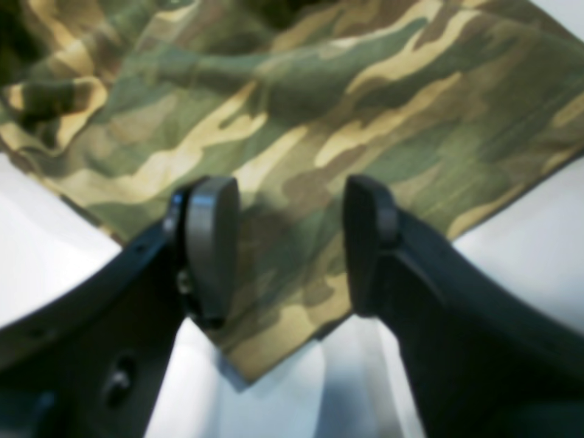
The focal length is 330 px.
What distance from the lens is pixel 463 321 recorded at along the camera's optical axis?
5.9 cm

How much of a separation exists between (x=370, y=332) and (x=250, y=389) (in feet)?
0.163

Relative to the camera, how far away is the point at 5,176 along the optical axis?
0.161 metres

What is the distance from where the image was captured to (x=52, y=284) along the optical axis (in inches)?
5.75

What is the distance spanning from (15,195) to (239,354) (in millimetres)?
134

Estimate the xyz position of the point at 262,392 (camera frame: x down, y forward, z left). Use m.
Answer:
(0.065, 0.124, 0.011)

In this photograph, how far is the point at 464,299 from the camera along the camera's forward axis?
0.201 feet

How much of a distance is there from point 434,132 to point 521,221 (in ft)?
0.158

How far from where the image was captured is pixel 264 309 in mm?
127

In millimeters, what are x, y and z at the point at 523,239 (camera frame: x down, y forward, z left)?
(8, 129, -89)

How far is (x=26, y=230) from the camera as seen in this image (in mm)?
153

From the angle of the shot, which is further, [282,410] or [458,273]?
[282,410]

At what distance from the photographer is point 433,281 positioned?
0.221ft

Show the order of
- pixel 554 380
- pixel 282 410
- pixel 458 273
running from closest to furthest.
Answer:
pixel 554 380
pixel 458 273
pixel 282 410

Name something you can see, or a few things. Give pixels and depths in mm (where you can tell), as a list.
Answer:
- t-shirt (324, 110)
- table (568, 255): 126 mm

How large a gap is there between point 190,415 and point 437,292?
0.352 feet

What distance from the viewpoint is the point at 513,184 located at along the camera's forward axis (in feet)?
0.421

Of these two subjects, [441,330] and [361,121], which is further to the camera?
[361,121]
